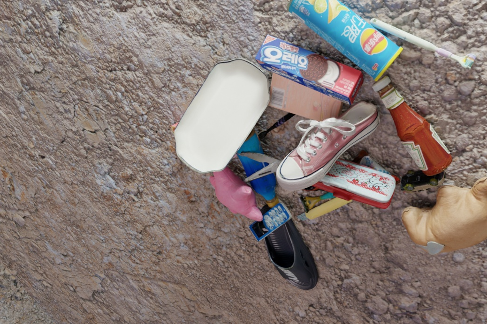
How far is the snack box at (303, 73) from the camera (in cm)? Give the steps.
Opposite edges: (259, 49), (358, 89)
Physical span parallel to the image plane ~ 20.8 cm
Apparent span = sqrt((358 - 259)**2 + (89 - 49)**2) = 107 px
Focal length ~ 430 px
Distance = focal length * physical span / apparent span = 430 * 20.8 / 107 = 83.6 cm
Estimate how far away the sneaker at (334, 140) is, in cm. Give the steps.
Opposite edges: (279, 184), (369, 102)
Physical span parallel to the image plane ~ 23.3 cm
Apparent span = sqrt((369 - 279)**2 + (184 - 102)**2) = 122 px
Distance = focal length * physical span / apparent span = 430 * 23.3 / 122 = 82.1 cm
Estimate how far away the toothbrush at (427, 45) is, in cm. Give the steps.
Opposite edges: (370, 23), (474, 61)
Physical span parallel to the image plane ~ 19.2 cm
Apparent span = sqrt((474 - 370)**2 + (61 - 23)**2) = 111 px
Distance = focal length * physical span / apparent span = 430 * 19.2 / 111 = 74.4 cm
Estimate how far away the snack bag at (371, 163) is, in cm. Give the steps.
Opposite edges: (354, 157), (400, 181)
Physical span parallel to the image plane ~ 10.8 cm
Apparent span = sqrt((400 - 354)**2 + (181 - 157)**2) = 52 px
Distance = focal length * physical span / apparent span = 430 * 10.8 / 52 = 89.3 cm
